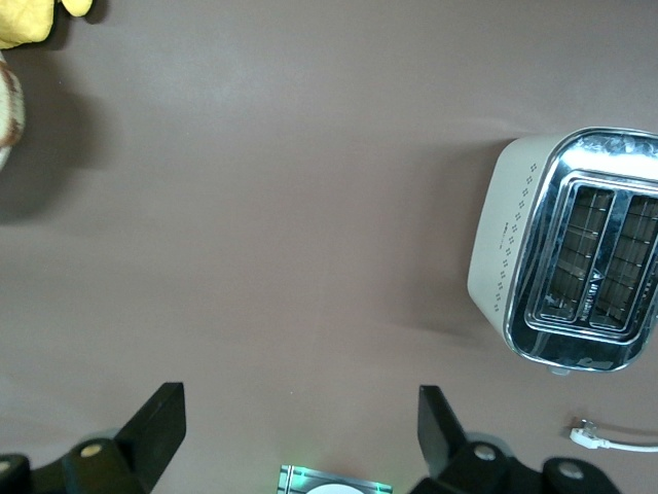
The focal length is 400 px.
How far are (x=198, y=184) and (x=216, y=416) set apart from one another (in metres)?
0.390

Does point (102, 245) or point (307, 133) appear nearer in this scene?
point (307, 133)

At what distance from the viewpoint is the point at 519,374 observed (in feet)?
2.032

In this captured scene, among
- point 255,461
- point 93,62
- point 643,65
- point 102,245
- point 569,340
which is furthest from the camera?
point 255,461

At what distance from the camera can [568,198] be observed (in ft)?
1.264

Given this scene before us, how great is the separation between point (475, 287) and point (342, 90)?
0.328m

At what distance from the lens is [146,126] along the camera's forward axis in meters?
0.579

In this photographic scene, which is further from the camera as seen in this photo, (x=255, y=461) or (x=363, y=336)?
(x=255, y=461)

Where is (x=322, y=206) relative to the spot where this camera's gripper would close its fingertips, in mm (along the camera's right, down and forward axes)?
(-3, -122, 422)

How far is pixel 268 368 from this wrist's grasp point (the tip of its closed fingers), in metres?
0.512

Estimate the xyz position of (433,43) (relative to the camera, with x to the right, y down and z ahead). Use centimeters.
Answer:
(13.6, -27.4, 52.8)

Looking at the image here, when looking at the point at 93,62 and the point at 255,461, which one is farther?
the point at 255,461

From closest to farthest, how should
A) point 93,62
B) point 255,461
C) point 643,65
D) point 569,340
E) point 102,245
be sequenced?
1. point 569,340
2. point 643,65
3. point 93,62
4. point 102,245
5. point 255,461

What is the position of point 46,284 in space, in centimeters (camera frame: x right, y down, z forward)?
(-46.7, 5.9, 64.5)

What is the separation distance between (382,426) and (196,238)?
1.406 feet

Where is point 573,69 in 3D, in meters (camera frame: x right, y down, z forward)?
(0.321, -0.238, 0.523)

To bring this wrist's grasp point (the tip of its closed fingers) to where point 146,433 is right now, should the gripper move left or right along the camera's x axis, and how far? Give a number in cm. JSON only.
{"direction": "left", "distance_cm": 4.4}

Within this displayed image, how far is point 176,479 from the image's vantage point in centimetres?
70.9

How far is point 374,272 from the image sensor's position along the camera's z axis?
1.974 ft

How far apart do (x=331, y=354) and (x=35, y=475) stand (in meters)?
0.550

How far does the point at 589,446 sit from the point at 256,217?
2.074 feet

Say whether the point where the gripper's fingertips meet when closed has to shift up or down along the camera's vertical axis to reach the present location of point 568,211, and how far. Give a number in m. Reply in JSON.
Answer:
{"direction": "up", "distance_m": 0.096}

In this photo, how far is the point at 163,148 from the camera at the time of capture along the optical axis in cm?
58.4

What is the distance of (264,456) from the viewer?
68.5 cm

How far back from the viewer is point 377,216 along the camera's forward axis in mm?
584

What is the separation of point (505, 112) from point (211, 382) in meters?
0.612

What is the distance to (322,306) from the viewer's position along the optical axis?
2.032ft
